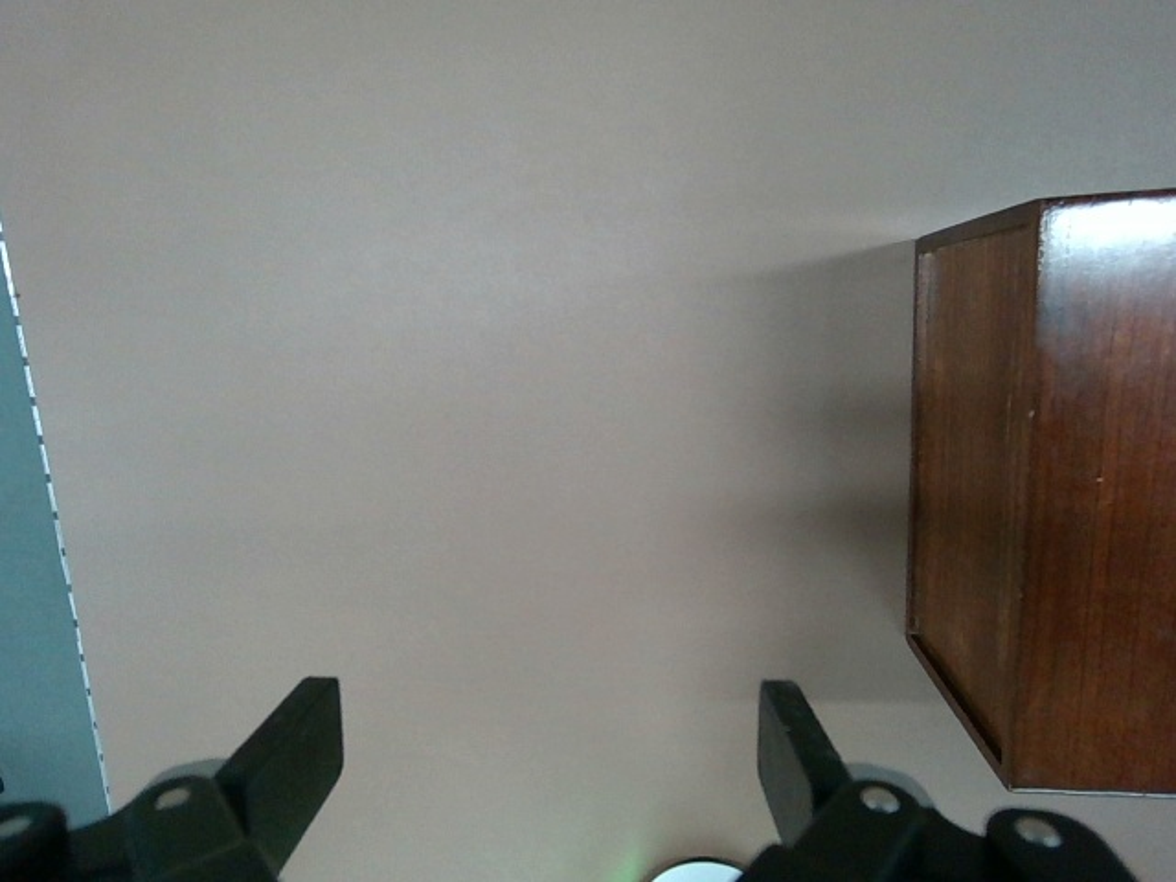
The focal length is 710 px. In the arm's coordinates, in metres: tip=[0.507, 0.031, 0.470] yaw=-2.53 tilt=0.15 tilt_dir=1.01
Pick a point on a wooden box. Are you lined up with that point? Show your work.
Wooden box: at (1048, 478)
Spot straight below the gripper: (656, 441)
Offset right in the picture ≈ 0.227 m
Offset up in the picture ≈ 0.009 m, after correcting for the viewing angle (in raw pixels, the point is below the landing spot)
Picture right, in the arm's axes = (cos(yaw), sin(yaw)) = (cos(-2.53), sin(-2.53)) = (-0.819, -0.574)
Picture up, in the arm's axes = (-sin(yaw), cos(yaw)) = (0.574, -0.819)
Move = offset right × picture right + offset up × picture up = 0.227 × (-0.819, -0.574) + 0.009 × (0.574, -0.819) = (-0.181, -0.138) m
Target = tip + move = (0.507, 0.031) + (-0.181, -0.138) = (0.326, -0.107) m
Distance to move = √((-0.181)² + (-0.138)²) = 0.228 m
Lined up (within 0.02 m)? 0.228 ≥ 0.02, so no
